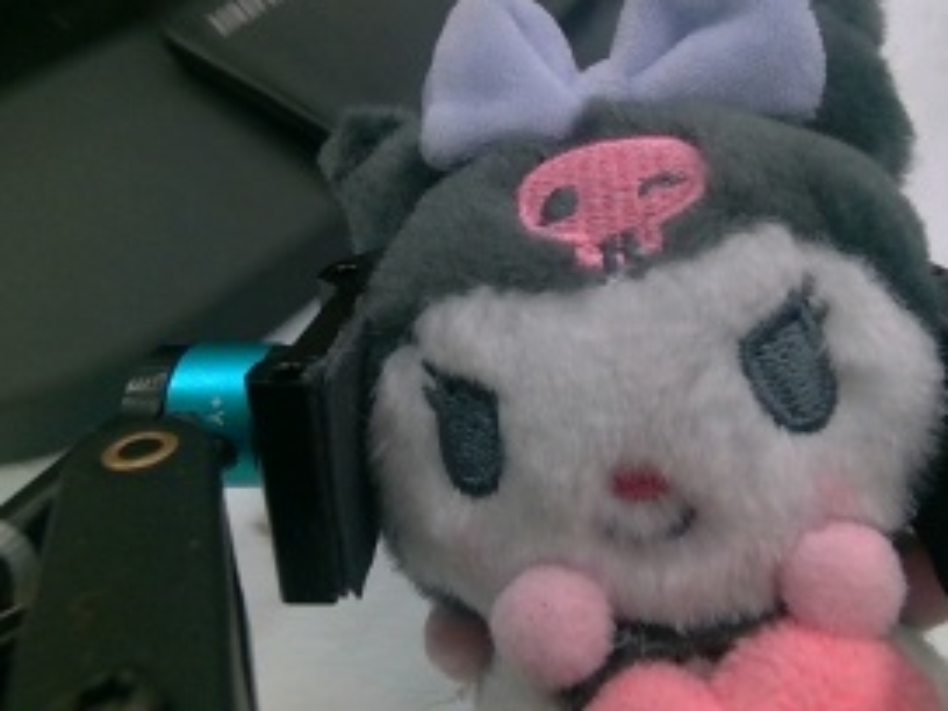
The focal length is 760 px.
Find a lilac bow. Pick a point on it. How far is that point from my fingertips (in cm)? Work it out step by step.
Where the fingertips would meet: at (625, 343), depth ≈ 11.4 cm
Lilac bow: at (716, 40), depth ≈ 8.7 cm
Forward = object depth − fingertip depth = 8.7 − 11.4 = -2.7 cm
Right of the fingertips ≈ 0.8 cm
Down from the fingertips ≈ -3.7 cm
Distance = √(forward² + right² + down²) = √((-2.7)² + 0.8² + (-3.7)²) = 4.6 cm
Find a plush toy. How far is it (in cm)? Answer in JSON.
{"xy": [650, 301], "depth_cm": 7.4}
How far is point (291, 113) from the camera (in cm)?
22.8
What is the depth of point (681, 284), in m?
0.074
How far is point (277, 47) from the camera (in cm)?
24.1
